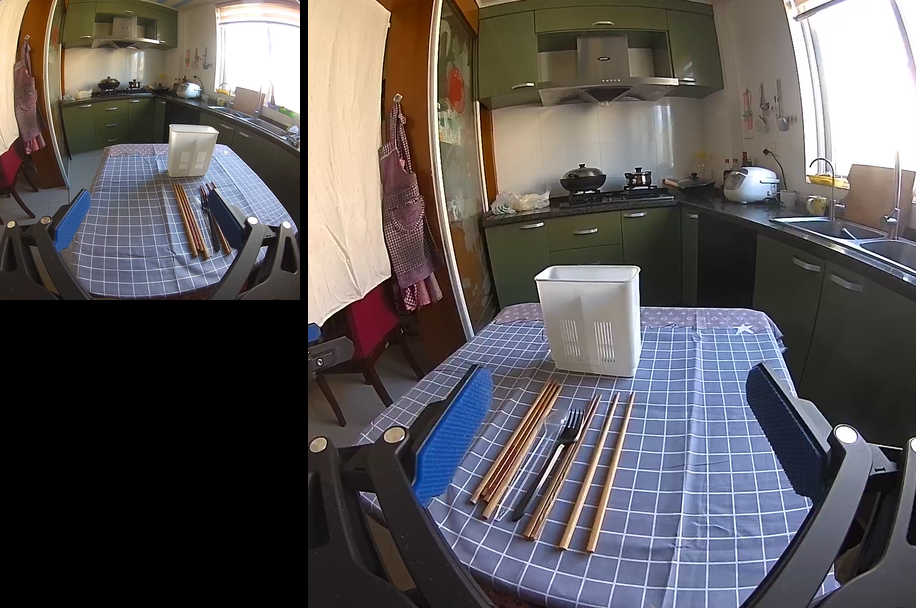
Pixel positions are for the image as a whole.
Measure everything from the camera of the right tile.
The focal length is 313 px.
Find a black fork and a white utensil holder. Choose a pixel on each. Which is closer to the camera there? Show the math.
Black fork: at (553, 456), depth ≈ 31.5 cm
White utensil holder: at (590, 318), depth ≈ 43.1 cm
Depths: 31.5 < 43.1
Closer: black fork
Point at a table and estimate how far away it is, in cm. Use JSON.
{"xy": [719, 456], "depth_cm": 29.9}
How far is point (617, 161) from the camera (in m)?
2.328
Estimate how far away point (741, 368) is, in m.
0.447
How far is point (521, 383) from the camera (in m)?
0.457
